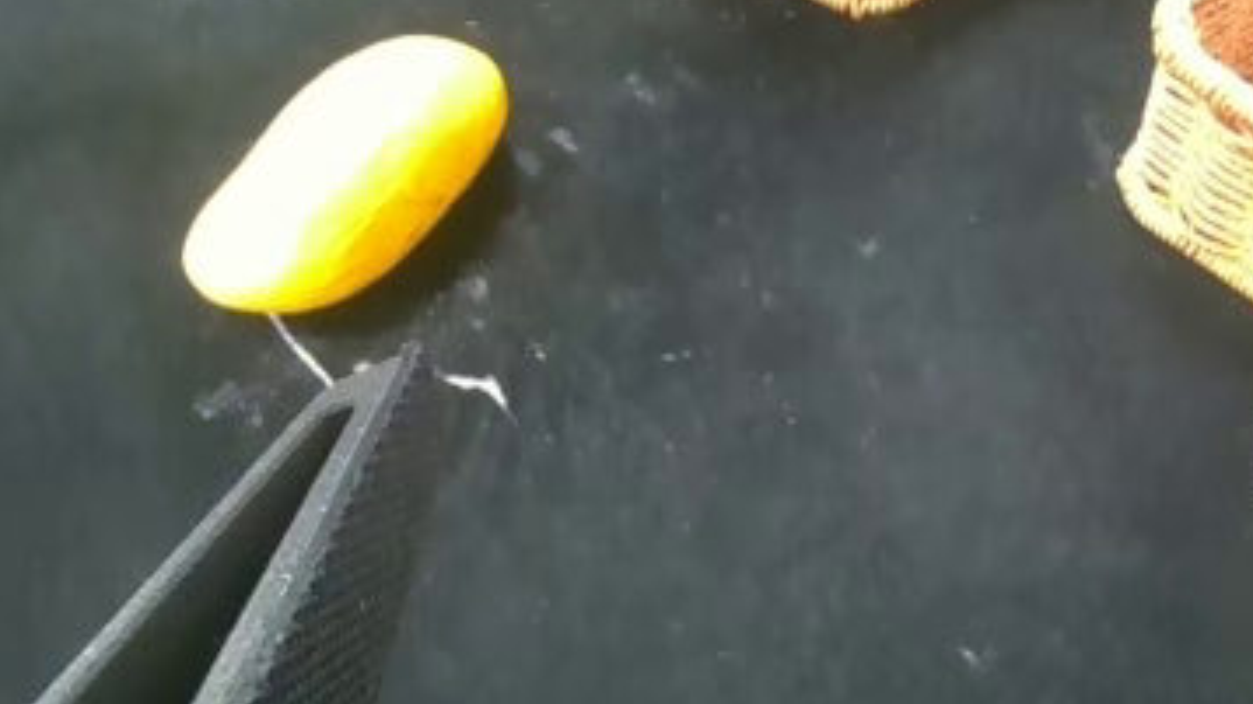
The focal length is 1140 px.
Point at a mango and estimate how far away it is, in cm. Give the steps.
Position in the image: (348, 169)
Endpoints: (221, 305), (475, 50)
Size in the image = √((475 − 221)² + (305 − 50)²) = 360 px
Actual size ≈ 11.9 cm
Depth = focal length × actual size / size in the image = 1140 × 11.9 / 360 = 37.7 cm
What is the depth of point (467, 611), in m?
0.330
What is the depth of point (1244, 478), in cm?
32.0
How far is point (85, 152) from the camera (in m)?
0.437
